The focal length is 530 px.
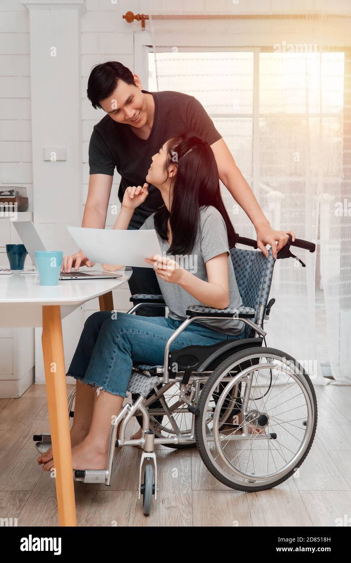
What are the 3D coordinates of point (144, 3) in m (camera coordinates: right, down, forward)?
(-0.17, -1.53, 2.94)

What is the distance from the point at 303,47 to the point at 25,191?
5.69ft

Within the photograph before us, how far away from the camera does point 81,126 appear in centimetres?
299

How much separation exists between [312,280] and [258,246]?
1.29m

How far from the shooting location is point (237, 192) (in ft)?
6.45

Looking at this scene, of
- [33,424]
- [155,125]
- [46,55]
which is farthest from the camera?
[46,55]

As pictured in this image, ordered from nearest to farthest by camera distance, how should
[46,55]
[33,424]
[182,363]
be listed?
[182,363] → [33,424] → [46,55]

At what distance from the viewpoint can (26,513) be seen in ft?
5.09

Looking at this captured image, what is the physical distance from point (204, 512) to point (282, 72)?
2.37m

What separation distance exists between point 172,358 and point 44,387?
1.69m

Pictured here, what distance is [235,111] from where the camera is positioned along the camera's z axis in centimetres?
301

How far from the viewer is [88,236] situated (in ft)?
4.84

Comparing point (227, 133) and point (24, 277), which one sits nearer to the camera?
point (24, 277)

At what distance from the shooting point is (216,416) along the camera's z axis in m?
1.54

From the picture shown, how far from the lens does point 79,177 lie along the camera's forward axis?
299 centimetres

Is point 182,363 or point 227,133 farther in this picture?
point 227,133

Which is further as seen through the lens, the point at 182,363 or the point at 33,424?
the point at 33,424

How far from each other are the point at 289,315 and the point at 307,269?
11.0 inches

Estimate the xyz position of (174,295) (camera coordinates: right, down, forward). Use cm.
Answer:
(0, 5, 179)

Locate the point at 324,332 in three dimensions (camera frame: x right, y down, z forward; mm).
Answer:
(1133, 391, 4066)

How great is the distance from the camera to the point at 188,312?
5.04ft

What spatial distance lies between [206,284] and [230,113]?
1.76 m

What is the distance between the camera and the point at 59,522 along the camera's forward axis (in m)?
1.34
